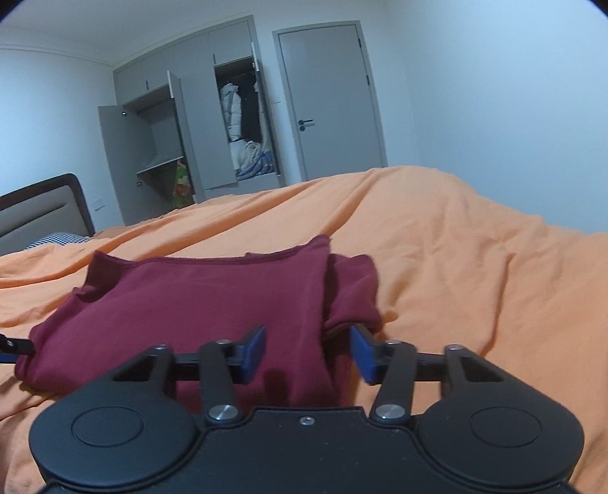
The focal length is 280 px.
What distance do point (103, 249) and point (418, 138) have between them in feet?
8.44

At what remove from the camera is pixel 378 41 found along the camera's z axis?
6.569 ft

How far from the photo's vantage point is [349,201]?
517 millimetres

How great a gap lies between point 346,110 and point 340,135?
25.3cm

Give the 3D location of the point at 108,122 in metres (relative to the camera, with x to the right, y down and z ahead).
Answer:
(-1.989, -1.365, 2.029)

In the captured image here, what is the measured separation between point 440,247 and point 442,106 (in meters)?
1.99

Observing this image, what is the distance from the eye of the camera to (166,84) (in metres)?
2.14

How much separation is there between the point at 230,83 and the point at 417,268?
286.3 centimetres

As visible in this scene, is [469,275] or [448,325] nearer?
[448,325]

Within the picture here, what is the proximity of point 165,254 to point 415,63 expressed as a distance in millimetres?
2413

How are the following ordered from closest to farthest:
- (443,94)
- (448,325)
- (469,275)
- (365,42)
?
(448,325) < (469,275) < (443,94) < (365,42)

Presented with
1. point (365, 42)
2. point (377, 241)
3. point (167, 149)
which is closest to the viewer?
point (377, 241)

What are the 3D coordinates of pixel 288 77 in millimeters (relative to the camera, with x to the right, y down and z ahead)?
(-191, -1674, 2208)

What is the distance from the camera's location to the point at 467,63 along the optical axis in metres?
1.20

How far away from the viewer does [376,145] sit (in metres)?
2.49

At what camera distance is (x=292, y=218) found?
53.8cm

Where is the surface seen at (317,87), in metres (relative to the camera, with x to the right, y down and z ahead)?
(0.073, -1.579, 2.257)

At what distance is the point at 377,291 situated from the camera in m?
0.24

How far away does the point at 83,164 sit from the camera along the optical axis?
1769 mm

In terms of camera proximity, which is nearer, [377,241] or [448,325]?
[448,325]

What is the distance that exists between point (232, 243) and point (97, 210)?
7.622 ft

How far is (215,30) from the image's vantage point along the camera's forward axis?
6.300 feet

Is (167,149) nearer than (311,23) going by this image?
No
